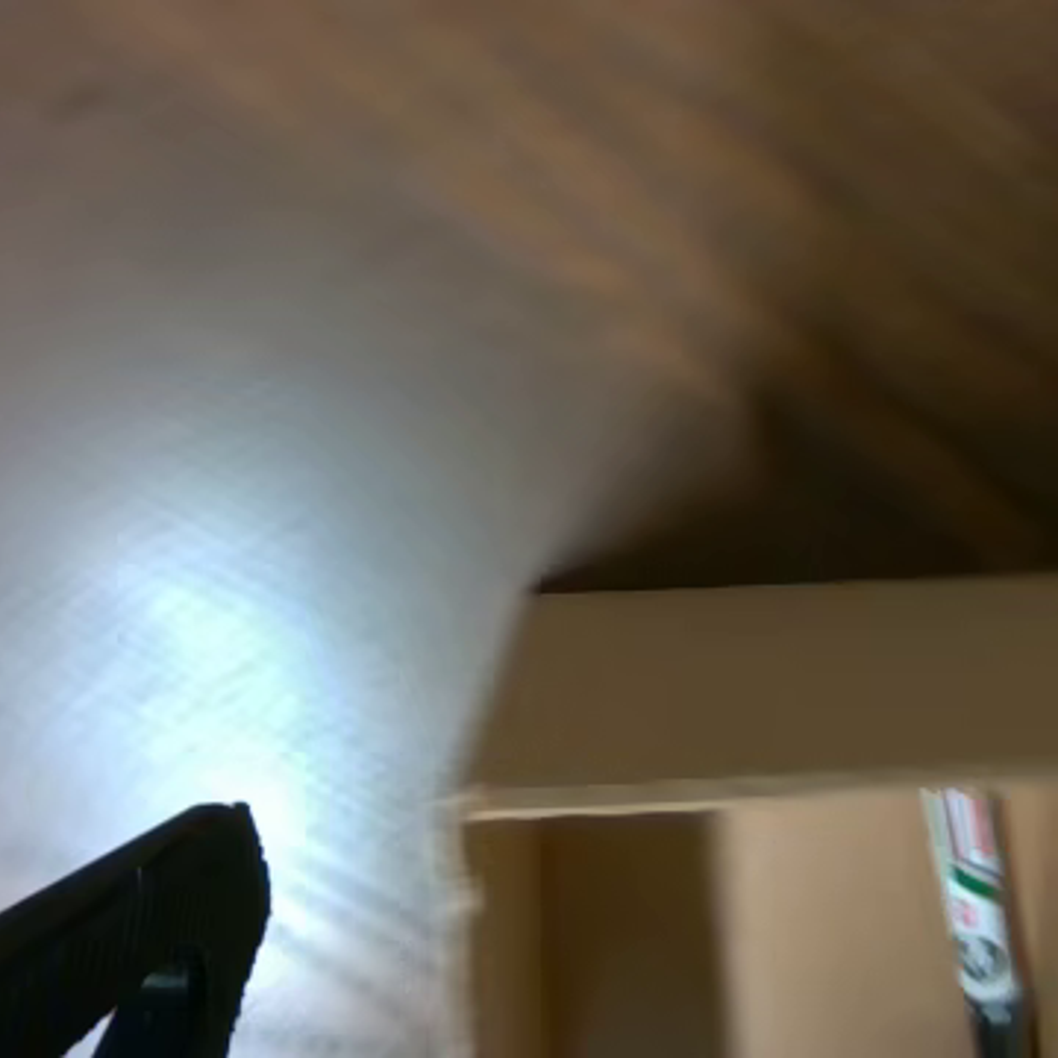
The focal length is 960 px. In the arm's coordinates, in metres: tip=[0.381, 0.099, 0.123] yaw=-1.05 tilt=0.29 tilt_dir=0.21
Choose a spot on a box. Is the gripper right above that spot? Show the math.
Box: pixel (724, 730)
Going straight down, the gripper lands at: (638, 667)
Error right in the picture ≈ 0.012 m
Error up in the picture ≈ -0.005 m
Picture right, in the arm's axes = (cos(yaw), sin(yaw)) = (cos(-1.05), sin(-1.05)) = (0.498, -0.867)
Picture up, in the arm's axes = (-sin(yaw), cos(yaw)) = (0.867, 0.498)
Move = error right × picture right + error up × picture up = 0.012 × (0.498, -0.867) + (-0.005) × (0.867, 0.498) = (0.002, -0.013) m
New position = tip + move = (0.381, 0.099) + (0.002, -0.013) = (0.383, 0.086) m
Distance to move = √(0.002² + (-0.013)²) = 0.013 m
Lined up (within 0.02 m)? 0.013 < 0.02, so yes
